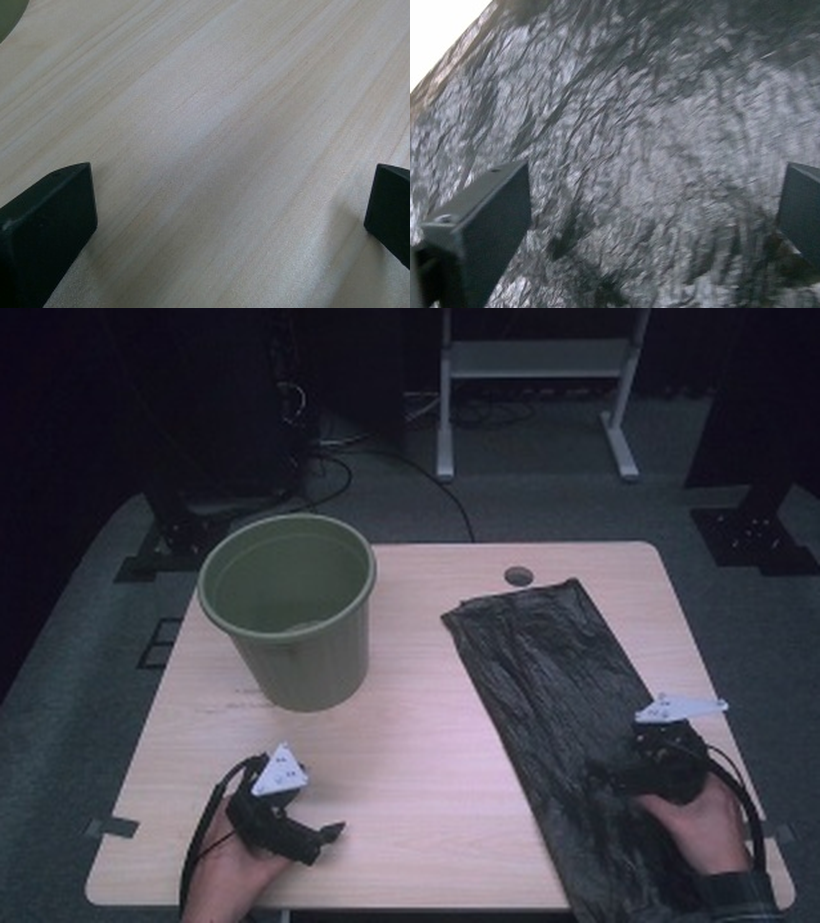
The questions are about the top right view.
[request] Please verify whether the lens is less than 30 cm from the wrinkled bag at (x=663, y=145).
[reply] Yep
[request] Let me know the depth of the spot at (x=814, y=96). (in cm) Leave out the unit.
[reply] 10.7
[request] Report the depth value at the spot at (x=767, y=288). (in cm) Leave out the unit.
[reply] 8.7
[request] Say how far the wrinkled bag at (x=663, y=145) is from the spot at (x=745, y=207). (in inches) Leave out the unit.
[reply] 1.4
